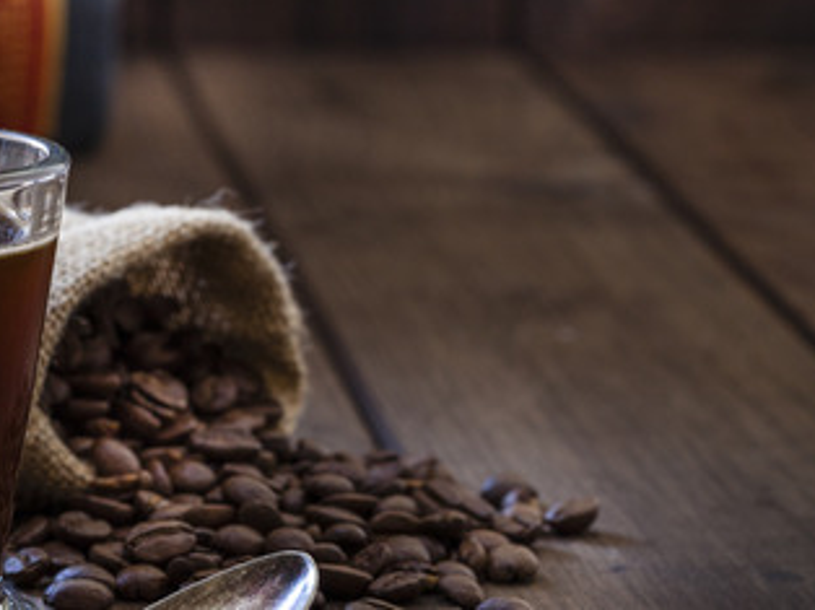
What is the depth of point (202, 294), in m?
0.902
